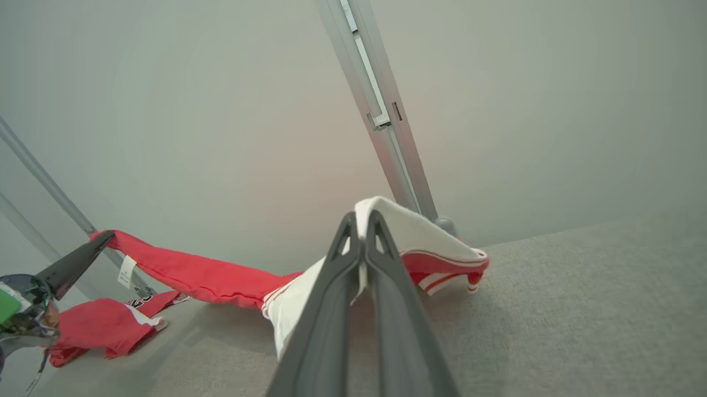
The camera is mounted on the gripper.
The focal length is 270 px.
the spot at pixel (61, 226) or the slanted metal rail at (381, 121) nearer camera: slanted metal rail at (381, 121)
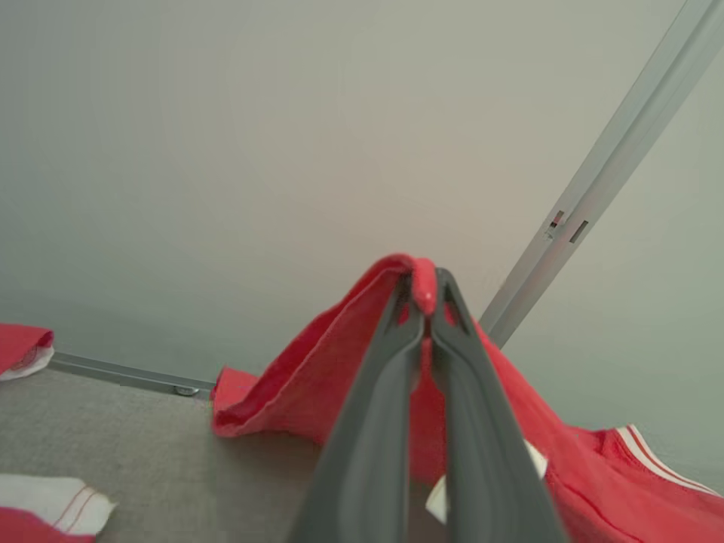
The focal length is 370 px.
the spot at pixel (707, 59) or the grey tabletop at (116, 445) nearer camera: grey tabletop at (116, 445)
